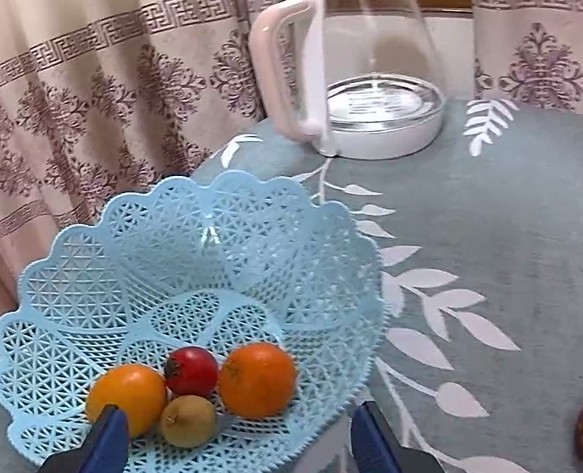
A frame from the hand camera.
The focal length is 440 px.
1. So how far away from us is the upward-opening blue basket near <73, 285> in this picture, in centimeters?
26.4 cm.
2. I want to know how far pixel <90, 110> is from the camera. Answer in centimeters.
73.8 cm.
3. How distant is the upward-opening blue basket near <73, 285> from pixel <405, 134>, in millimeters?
318 mm.
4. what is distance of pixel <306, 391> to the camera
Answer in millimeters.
209 mm.
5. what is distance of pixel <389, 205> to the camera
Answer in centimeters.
34.6 cm.
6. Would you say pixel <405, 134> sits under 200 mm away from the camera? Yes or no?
No.
